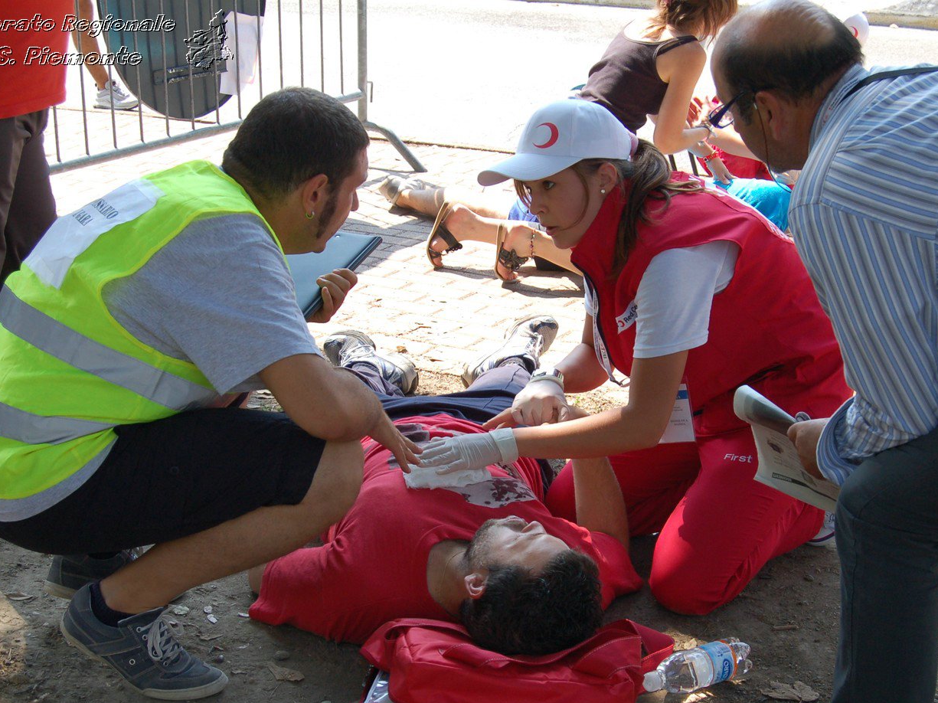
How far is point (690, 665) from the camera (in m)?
2.639
